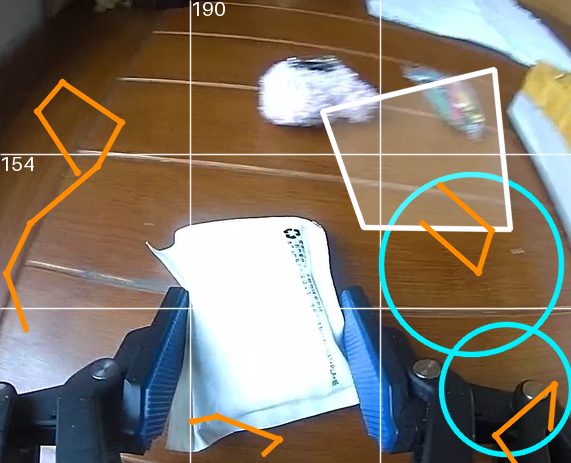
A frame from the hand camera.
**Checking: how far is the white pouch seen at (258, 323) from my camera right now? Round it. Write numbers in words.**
Five inches

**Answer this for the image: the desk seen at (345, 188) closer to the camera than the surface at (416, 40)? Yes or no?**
Yes

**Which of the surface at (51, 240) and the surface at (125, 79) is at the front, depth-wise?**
The surface at (51, 240)

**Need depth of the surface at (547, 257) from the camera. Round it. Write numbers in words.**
Six inches

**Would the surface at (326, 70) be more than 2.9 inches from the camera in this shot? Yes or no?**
Yes

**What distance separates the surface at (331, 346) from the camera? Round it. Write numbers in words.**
Five inches

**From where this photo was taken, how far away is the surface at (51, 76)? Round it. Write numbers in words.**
Eight inches

